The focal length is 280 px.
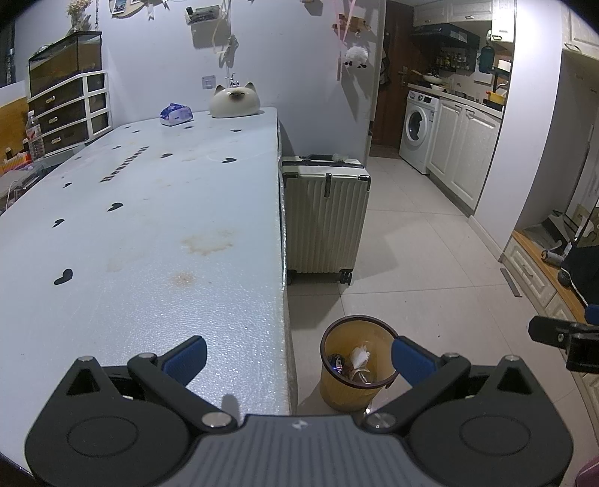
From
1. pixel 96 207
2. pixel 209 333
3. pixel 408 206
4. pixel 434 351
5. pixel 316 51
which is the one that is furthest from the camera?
pixel 408 206

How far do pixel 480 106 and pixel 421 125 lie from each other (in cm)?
91.3

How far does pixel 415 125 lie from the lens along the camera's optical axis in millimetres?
2450

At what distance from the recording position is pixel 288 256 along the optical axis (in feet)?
4.00

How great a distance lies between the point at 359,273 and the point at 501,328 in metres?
0.82

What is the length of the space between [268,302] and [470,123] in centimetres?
229.3

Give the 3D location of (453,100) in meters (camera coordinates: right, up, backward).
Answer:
(1.320, 1.481, -1.768)

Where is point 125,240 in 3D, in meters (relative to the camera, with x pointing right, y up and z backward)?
(-0.207, 0.040, -0.287)

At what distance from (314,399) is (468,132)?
214.4 centimetres

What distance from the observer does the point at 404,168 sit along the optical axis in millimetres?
2637

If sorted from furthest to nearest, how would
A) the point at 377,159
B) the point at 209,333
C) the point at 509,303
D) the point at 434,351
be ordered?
the point at 377,159
the point at 509,303
the point at 434,351
the point at 209,333

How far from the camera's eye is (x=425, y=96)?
2142 millimetres

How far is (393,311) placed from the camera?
47.70 inches

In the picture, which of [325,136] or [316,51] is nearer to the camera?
[316,51]

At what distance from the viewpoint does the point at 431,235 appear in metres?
1.70

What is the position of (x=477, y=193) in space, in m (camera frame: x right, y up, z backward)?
(1.350, 0.605, -1.735)

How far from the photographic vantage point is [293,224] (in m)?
1.11

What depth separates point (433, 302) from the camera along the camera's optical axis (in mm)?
1261

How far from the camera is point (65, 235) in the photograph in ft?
0.97

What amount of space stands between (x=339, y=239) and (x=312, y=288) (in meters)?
0.27

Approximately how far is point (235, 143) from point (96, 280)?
46.0 cm

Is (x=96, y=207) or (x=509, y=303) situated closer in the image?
(x=96, y=207)
